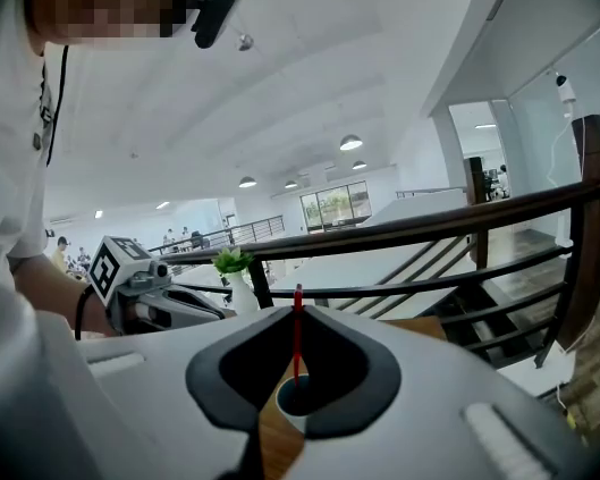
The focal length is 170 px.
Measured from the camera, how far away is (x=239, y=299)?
0.719 m

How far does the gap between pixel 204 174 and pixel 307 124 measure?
3.778 meters

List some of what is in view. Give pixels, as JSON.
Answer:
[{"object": "thin red star stick", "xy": [296, 342]}, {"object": "dark cup", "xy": [295, 395]}]

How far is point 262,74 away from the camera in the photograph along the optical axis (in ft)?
7.320

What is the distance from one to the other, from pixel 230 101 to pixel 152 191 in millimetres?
3640

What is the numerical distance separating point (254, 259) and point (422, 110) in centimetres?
310.6

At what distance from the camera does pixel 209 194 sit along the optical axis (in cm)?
529.8

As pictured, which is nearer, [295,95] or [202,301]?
[202,301]

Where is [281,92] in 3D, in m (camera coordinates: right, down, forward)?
(-0.390, -3.096, 2.835)

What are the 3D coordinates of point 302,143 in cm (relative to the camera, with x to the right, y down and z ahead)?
(7.7, -328.5, 527.2)

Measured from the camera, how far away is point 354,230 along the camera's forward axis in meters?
0.576

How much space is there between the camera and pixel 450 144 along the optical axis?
1.988 meters

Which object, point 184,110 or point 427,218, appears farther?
point 184,110

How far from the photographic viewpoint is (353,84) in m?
2.769

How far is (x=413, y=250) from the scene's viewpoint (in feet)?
6.041

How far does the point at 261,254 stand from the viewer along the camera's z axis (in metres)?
0.747

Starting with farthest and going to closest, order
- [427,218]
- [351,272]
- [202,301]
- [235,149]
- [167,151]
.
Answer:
[235,149], [167,151], [351,272], [427,218], [202,301]

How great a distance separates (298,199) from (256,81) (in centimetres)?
525.3
